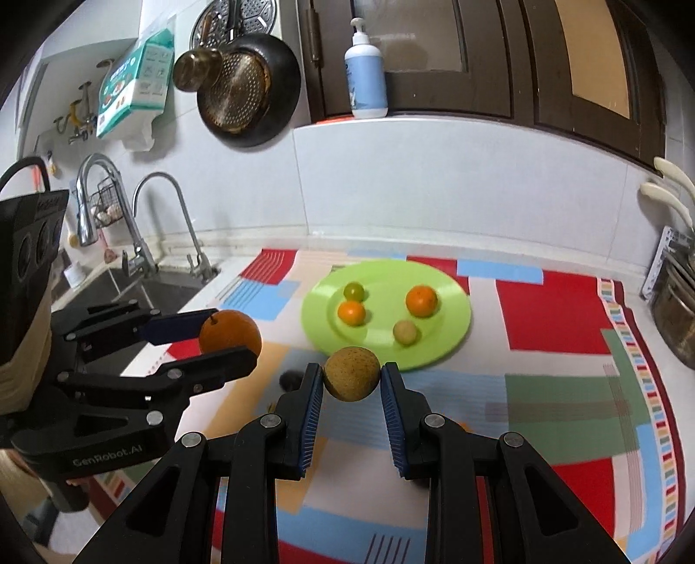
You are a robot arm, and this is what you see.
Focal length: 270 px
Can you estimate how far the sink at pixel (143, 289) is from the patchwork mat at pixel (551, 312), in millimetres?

865 mm

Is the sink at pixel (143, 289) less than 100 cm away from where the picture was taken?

Yes

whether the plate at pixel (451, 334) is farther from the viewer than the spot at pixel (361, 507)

Yes

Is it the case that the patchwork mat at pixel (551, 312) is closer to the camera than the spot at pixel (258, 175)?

Yes

